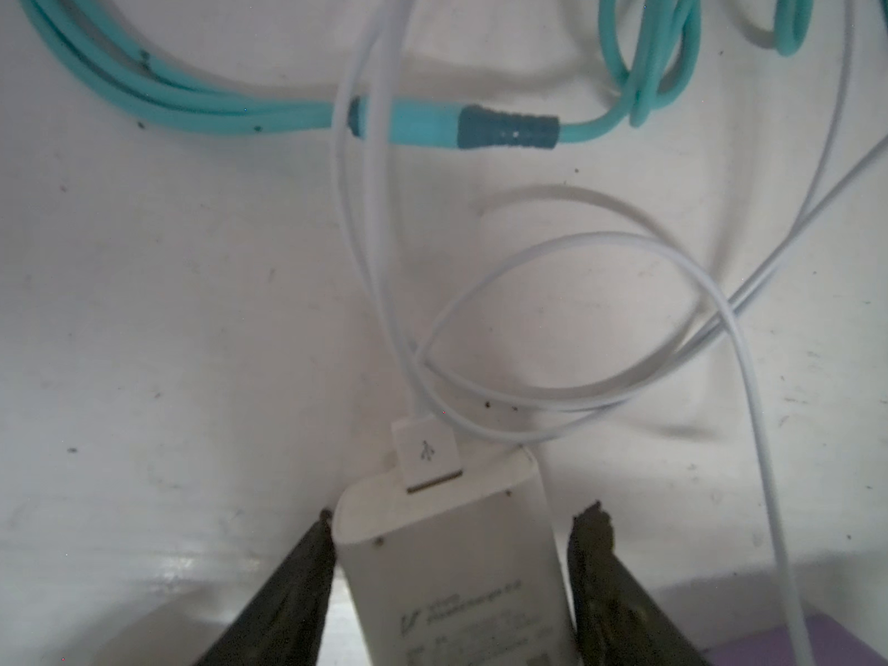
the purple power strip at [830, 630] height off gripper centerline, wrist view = 5.0 cm down
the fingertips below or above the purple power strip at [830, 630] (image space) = above
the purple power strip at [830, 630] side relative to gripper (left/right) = right
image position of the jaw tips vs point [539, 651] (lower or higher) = higher
